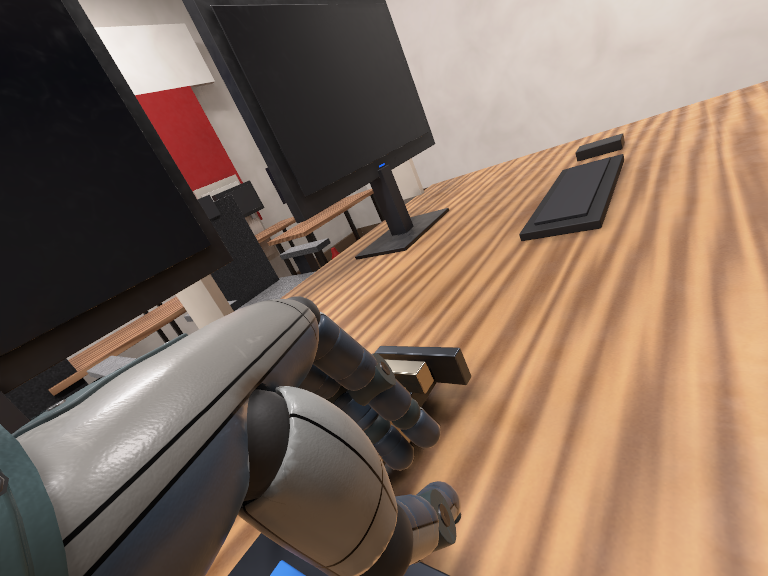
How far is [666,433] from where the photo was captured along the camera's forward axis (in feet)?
1.032

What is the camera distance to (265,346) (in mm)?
92

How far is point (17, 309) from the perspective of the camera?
541 millimetres

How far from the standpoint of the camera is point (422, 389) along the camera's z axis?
0.397 m

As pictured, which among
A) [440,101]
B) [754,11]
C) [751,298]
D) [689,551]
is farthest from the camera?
[440,101]

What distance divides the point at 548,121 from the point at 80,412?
3586 mm

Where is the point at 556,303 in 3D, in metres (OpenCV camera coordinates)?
(0.248, 0.022, 0.543)

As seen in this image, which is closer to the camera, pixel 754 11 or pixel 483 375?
pixel 483 375

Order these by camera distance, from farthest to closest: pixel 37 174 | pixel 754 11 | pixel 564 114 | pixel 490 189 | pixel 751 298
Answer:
pixel 564 114
pixel 754 11
pixel 490 189
pixel 37 174
pixel 751 298

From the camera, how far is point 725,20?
2.294 metres

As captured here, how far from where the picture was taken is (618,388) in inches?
14.68

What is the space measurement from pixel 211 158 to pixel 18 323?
3.355 meters

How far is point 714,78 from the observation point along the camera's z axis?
2.446m

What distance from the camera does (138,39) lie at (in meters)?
3.089

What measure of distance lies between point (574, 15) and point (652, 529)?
3366 millimetres

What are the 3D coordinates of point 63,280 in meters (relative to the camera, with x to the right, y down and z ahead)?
(-0.494, -0.012, 0.583)

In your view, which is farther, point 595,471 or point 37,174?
point 37,174

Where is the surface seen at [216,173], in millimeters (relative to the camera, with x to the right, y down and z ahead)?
(-1548, -1058, 3498)

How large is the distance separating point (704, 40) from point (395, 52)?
242.2cm

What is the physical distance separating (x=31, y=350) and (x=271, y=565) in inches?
19.84

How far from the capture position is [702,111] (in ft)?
3.607

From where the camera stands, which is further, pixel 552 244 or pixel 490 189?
pixel 490 189

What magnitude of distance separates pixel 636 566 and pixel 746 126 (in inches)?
41.22
